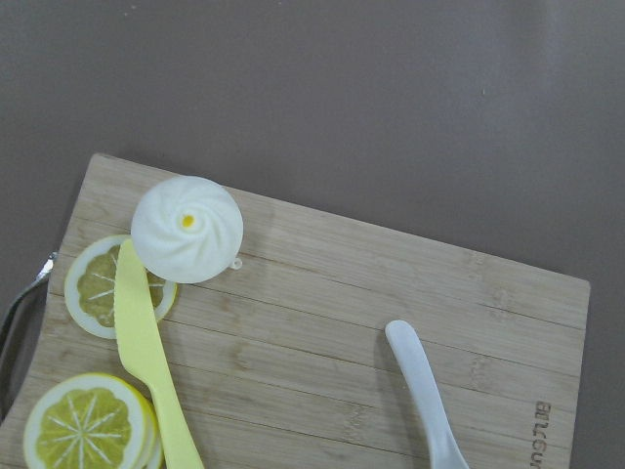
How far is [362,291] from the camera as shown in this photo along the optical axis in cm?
28.0

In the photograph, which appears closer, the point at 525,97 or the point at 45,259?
the point at 45,259

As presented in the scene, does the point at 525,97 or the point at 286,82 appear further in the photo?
the point at 525,97

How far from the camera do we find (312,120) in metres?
0.303

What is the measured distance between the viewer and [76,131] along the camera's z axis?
27.7 centimetres

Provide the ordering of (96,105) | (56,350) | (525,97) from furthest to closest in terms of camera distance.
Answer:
(525,97) > (96,105) > (56,350)

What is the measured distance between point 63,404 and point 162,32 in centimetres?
22.9

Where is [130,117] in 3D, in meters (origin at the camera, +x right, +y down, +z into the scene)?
(-0.114, -0.075, 0.283)

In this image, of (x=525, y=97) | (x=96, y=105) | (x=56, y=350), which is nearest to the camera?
(x=56, y=350)

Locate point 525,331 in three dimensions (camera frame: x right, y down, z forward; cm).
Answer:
(13.8, 6.1, 29.4)

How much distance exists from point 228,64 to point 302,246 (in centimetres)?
13.1

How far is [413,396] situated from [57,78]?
0.287 m

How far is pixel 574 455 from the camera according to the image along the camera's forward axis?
295 millimetres

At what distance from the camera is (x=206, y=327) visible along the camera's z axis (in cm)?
26.1

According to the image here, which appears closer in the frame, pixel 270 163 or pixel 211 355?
pixel 211 355

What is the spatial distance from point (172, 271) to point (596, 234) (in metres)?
0.290

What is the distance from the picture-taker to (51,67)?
0.280 metres

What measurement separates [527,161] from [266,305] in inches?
8.39

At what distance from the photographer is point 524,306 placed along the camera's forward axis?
0.972 feet

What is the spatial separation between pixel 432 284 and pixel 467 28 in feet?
0.638

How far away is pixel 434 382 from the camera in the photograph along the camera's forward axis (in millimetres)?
261

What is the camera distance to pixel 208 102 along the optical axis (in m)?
0.293

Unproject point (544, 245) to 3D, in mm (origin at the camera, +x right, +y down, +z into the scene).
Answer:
(162, 6, 318)
